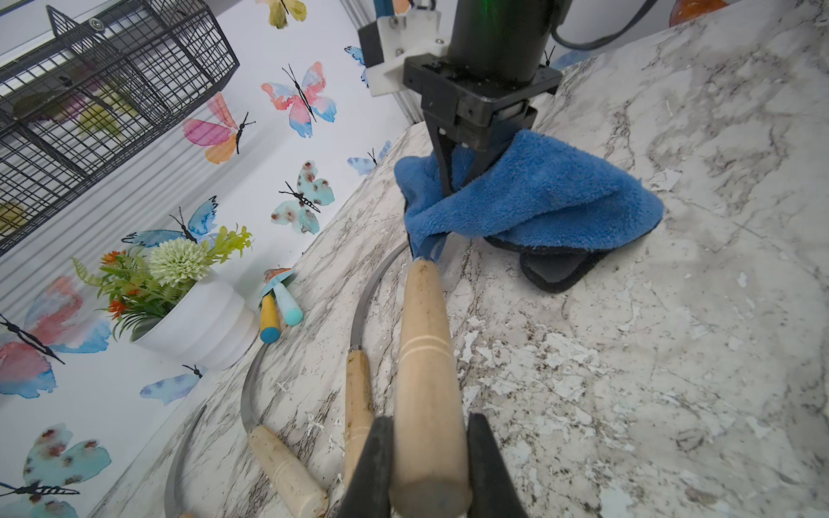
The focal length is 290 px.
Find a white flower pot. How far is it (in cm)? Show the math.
Location: (205, 333)
Edge pixels: (175, 306), (230, 365)
Apparent size = √((230 - 175)² + (365 - 306)²) = 81 px
Real size ≈ 11.0 cm
Distance from the camera = focal length × real size / apparent size = 290 × 11.0 / 81 = 39.4 cm
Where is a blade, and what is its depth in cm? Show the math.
Location: (358, 324)
Edge pixels: (349, 348), (393, 250)
Apparent size = √((393 - 349)² + (348 - 250)²) = 107 px
Real size ≈ 13.1 cm
Distance from the camera = focal length × real size / apparent size = 290 × 13.1 / 107 = 35.5 cm
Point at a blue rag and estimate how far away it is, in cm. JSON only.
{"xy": [554, 198], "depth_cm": 17.8}
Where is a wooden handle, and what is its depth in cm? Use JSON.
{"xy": [295, 484], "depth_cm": 21.7}
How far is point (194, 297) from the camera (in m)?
0.384
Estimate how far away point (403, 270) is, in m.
0.359
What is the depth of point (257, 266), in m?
0.564
